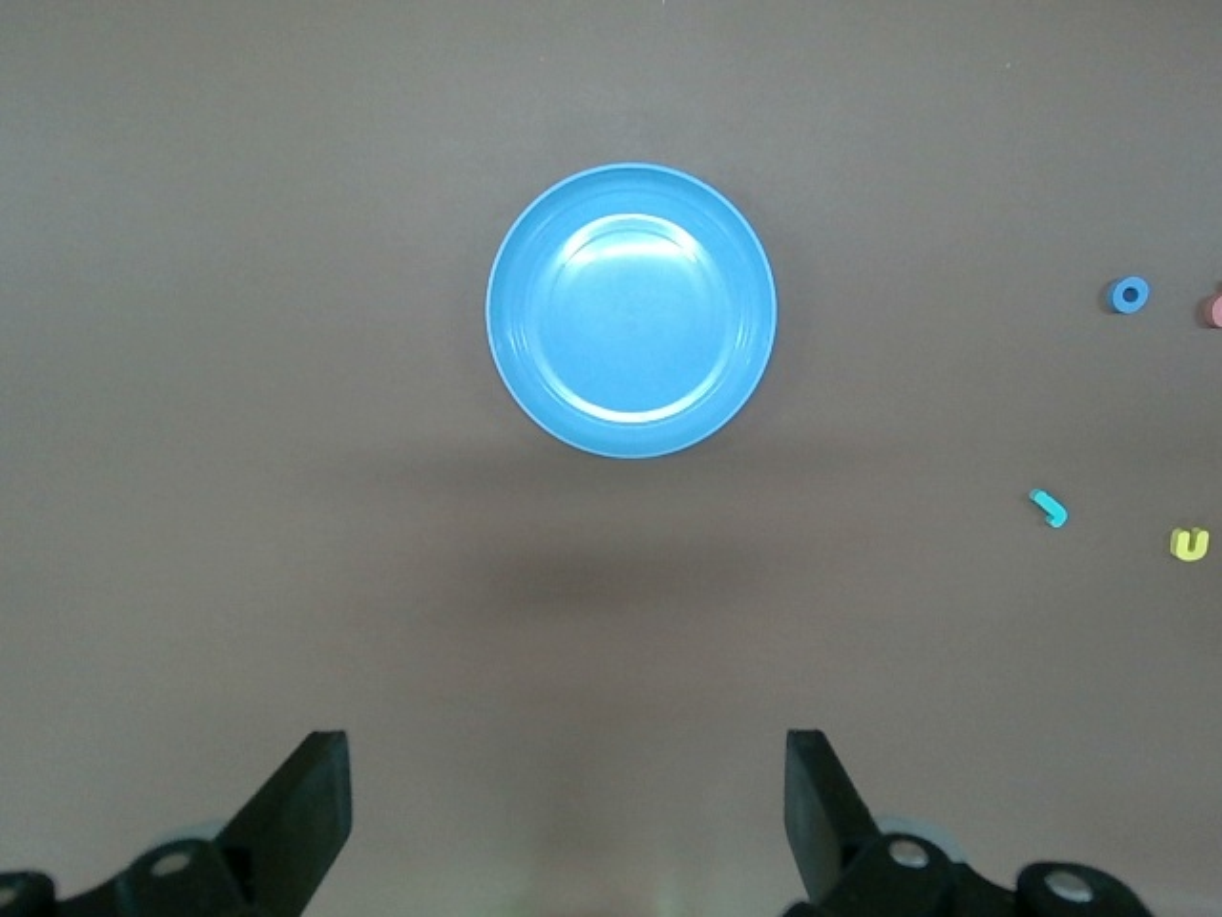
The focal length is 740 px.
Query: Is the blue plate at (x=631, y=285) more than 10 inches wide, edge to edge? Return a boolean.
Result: false
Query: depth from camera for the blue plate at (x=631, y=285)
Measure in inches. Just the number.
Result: 20.4
